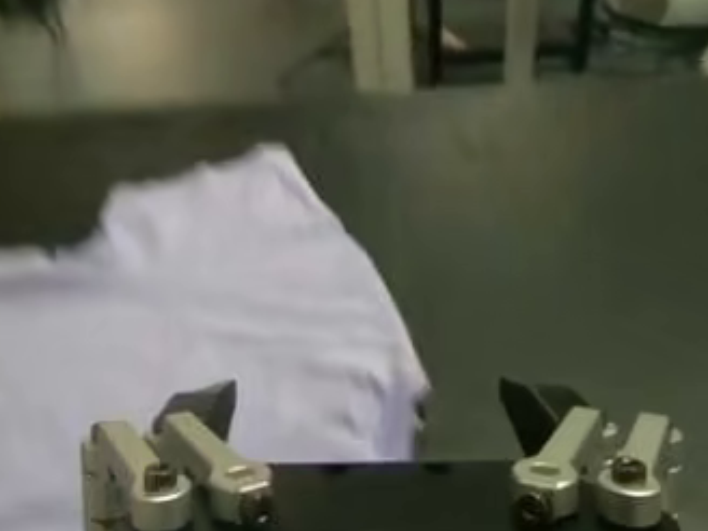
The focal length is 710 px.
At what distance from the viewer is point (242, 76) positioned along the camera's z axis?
2.614 metres

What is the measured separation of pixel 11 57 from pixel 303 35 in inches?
49.96

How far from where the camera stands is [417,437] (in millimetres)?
370

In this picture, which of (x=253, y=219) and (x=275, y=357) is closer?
(x=275, y=357)

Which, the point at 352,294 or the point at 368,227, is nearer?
the point at 352,294

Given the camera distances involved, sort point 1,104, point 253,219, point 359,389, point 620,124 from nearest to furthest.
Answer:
point 359,389 → point 253,219 → point 620,124 → point 1,104

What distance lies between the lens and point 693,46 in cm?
242.5

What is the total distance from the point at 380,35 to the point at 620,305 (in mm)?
1019

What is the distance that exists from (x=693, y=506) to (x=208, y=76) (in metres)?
2.554

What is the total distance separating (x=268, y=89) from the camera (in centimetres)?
250.8

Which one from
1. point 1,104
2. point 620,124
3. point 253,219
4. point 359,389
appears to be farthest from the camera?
point 1,104

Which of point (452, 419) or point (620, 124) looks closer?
point (452, 419)

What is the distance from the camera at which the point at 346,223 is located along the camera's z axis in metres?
0.518

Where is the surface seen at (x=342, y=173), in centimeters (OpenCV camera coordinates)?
(-1.0, -7.4, 57.0)

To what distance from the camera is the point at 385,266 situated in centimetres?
47.7

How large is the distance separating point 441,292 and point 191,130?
31.4 cm

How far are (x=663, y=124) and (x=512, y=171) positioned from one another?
14.6 centimetres

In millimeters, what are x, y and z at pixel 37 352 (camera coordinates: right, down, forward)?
(-190, 52, 425)

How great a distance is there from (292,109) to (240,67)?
2127 mm

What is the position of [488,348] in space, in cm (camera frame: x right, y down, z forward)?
(7.7, 4.7, 41.4)

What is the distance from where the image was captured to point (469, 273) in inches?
18.37

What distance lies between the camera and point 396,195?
0.543 meters

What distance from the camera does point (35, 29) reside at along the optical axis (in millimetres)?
3208
